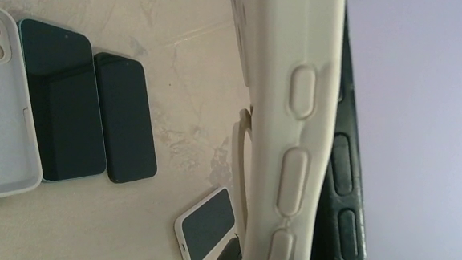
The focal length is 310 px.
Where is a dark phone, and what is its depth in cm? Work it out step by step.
Pixel: (58, 54)
Endpoints: (53, 26), (77, 176)
Apparent span = √((77 − 53)² + (176 − 26)²) = 152 px
True span ≈ 14.4 cm
Distance = focal length × true span / apparent span = 310 × 14.4 / 152 = 29.4 cm
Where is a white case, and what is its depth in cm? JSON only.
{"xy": [20, 162], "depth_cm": 25.2}
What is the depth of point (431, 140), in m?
0.692
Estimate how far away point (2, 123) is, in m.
0.245
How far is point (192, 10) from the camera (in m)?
0.559
